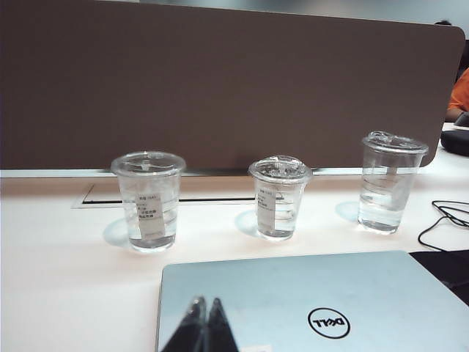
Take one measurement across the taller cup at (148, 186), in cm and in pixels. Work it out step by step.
Real span ~ 14.2 cm
Opposite edges: (148, 151), (148, 251)
Apparent span = 251 - 151 = 100 px
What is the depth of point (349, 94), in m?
0.73
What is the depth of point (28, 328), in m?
0.33
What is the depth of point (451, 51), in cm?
72.7
